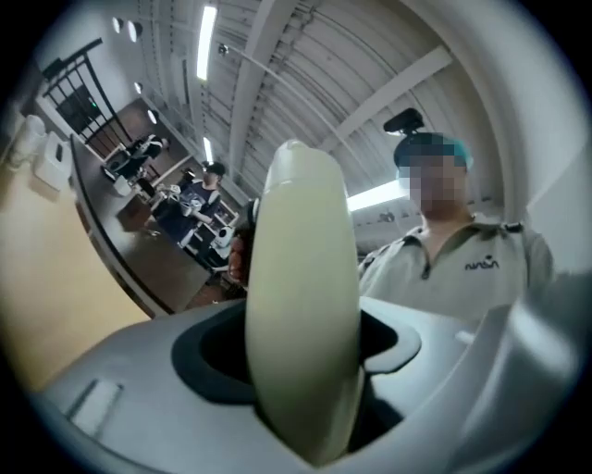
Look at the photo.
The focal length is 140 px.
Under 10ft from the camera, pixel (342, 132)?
yes
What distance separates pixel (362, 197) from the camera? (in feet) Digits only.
5.0
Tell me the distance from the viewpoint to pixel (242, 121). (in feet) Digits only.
6.9
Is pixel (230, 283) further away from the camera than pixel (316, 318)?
yes
